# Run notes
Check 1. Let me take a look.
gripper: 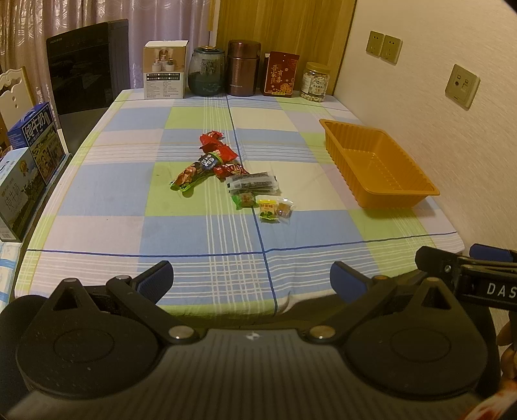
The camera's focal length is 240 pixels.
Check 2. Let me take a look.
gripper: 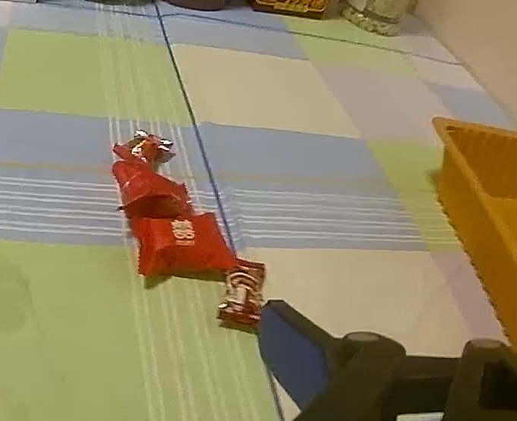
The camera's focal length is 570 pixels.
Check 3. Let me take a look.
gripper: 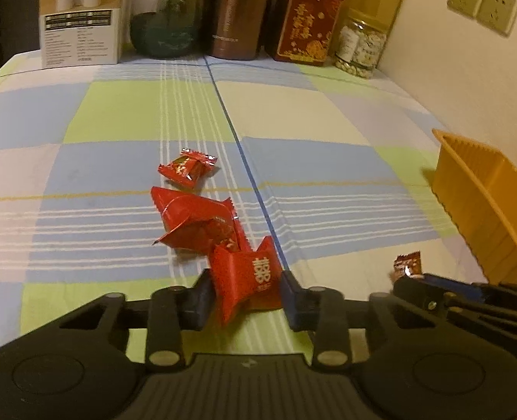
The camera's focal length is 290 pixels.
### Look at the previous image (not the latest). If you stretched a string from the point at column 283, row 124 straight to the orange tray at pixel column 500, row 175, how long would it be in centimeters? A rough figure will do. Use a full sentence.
The distance of the point at column 283, row 124 from the orange tray at pixel column 500, row 175 is about 23 centimeters.

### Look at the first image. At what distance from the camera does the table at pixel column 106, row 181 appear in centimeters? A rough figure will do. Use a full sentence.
The table at pixel column 106, row 181 has a depth from the camera of 40 centimeters.

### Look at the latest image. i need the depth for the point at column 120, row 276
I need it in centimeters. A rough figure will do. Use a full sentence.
The camera is separated from the point at column 120, row 276 by 16 centimeters.

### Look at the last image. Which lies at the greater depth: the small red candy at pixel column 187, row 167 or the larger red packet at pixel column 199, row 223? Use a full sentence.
Depth comparison of the small red candy at pixel column 187, row 167 and the larger red packet at pixel column 199, row 223: the farther is the small red candy.

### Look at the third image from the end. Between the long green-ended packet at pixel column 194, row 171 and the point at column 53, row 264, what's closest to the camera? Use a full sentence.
Between the long green-ended packet at pixel column 194, row 171 and the point at column 53, row 264, the lens is nearest to the point at column 53, row 264.

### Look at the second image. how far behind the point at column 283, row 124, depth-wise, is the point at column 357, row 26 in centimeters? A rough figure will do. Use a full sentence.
Compared with the point at column 283, row 124, the point at column 357, row 26 is farther from the lens by 25 centimeters.

